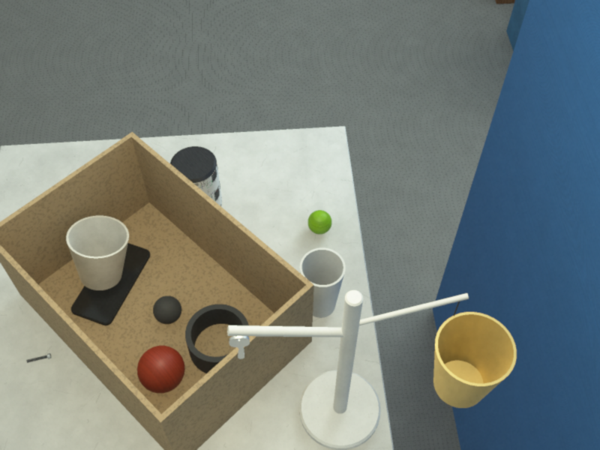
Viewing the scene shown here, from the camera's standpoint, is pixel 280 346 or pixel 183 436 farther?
pixel 280 346

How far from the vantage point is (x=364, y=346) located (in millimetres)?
1122

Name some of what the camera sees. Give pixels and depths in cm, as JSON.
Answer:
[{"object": "cup", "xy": [471, 358], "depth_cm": 91.4}]

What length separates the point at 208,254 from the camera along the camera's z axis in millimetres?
1207

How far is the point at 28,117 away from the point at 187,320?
1.531 m

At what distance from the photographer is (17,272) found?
1.007m

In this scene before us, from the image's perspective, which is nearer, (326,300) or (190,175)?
(326,300)

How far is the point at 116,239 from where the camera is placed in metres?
1.157

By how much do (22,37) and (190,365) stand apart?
192.5 centimetres

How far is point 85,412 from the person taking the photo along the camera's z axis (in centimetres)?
106.3

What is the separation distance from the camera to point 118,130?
7.808ft

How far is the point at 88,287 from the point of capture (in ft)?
3.756

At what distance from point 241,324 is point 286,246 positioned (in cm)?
17.7

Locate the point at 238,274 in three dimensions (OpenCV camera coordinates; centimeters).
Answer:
(-9.6, 7.6, 116.0)

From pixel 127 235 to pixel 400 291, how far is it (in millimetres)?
1087

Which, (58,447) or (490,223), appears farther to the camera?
(490,223)

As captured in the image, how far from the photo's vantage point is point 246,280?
1.152 metres

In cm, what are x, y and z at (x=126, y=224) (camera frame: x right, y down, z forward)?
(-28.7, -0.1, 124.2)
